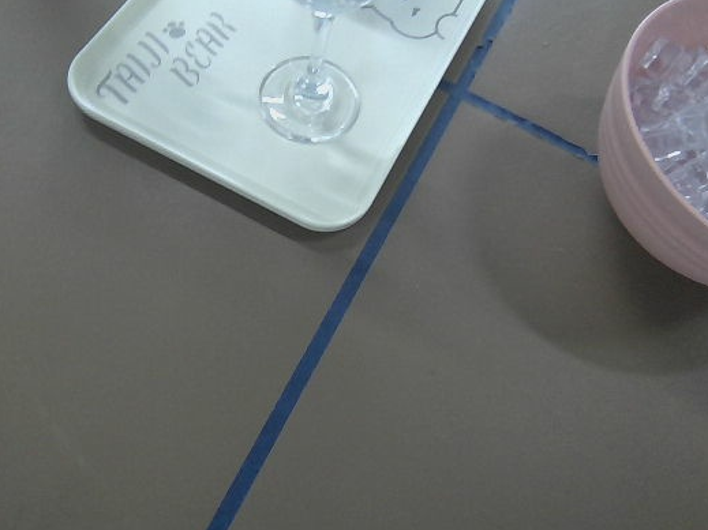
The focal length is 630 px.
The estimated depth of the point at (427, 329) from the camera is 390 millimeters.
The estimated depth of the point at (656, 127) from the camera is 403 millimeters.
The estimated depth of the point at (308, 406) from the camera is 360 millimeters.
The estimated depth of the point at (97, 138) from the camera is 407 millimeters.
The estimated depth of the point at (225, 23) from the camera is 458 millimeters.
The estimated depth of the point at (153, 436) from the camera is 340 millimeters.
